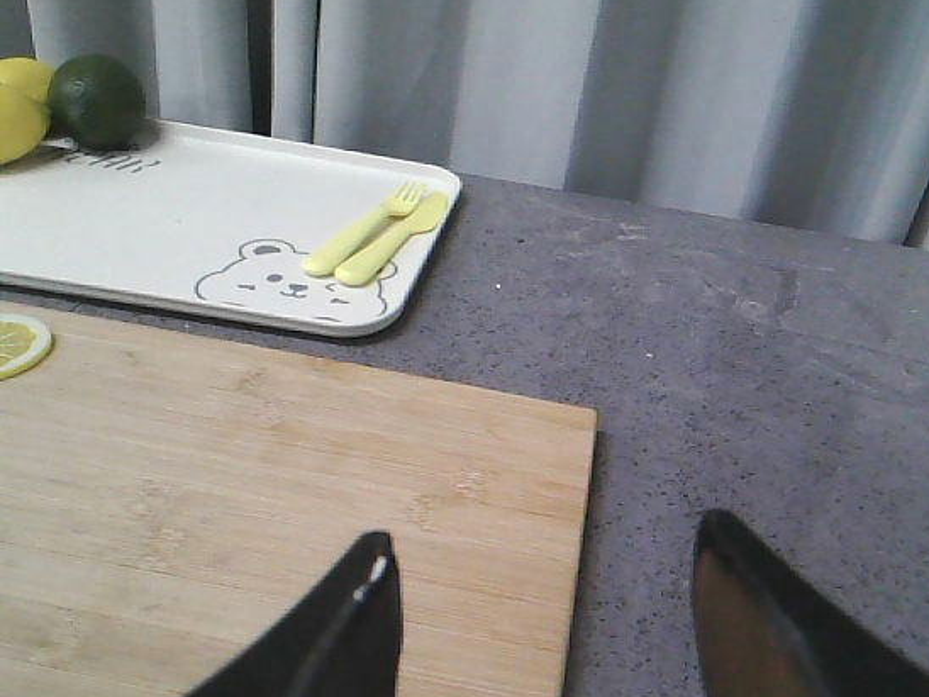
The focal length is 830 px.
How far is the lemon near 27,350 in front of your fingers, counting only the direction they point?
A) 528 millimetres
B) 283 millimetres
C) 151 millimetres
B)
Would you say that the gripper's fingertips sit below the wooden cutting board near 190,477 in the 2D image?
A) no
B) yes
B)
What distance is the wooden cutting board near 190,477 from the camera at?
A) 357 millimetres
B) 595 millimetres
A)
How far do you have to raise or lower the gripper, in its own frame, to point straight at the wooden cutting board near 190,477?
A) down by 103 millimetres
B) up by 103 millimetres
A)
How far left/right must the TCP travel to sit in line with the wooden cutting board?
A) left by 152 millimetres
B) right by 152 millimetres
A)
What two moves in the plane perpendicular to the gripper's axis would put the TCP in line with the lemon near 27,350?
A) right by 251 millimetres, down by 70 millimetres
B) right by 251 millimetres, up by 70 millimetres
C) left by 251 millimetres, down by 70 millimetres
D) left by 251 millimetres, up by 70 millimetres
C)
